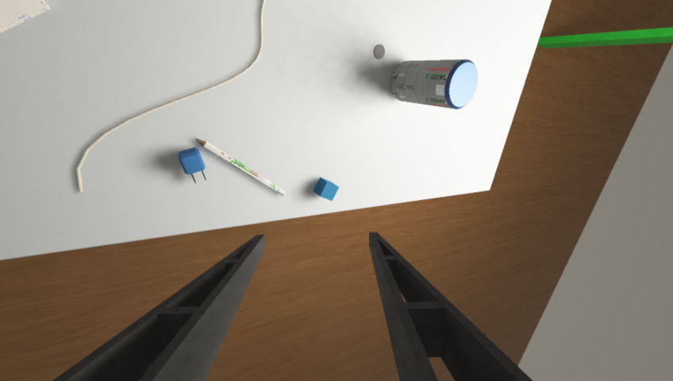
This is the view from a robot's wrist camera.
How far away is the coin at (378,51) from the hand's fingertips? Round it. roughly 39 cm
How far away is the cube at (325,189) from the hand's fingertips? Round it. roughly 32 cm
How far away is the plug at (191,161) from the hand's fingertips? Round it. roughly 27 cm
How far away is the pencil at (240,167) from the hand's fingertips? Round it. roughly 29 cm
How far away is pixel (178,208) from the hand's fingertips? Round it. roughly 32 cm
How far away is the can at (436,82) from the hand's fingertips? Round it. roughly 34 cm
